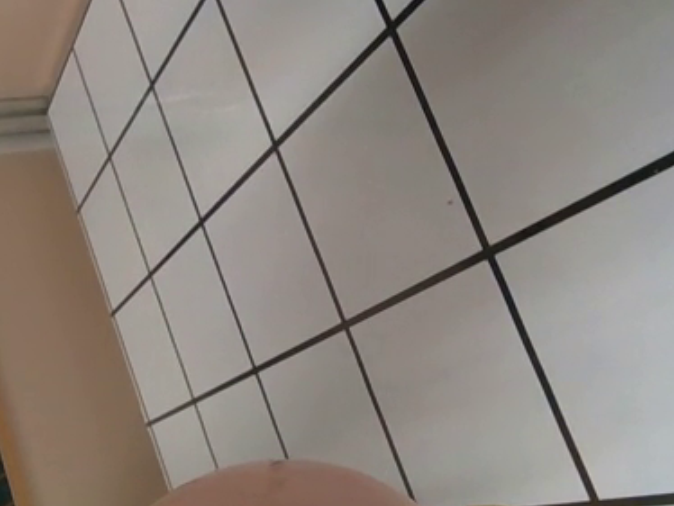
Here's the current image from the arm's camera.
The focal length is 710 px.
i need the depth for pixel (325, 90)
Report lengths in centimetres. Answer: Close to 33.6 centimetres.
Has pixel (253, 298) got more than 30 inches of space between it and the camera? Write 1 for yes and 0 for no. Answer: 0
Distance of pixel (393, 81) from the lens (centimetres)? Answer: Roughly 30.2 centimetres.
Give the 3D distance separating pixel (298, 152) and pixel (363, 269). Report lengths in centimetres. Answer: Best guess: 7.0 centimetres.
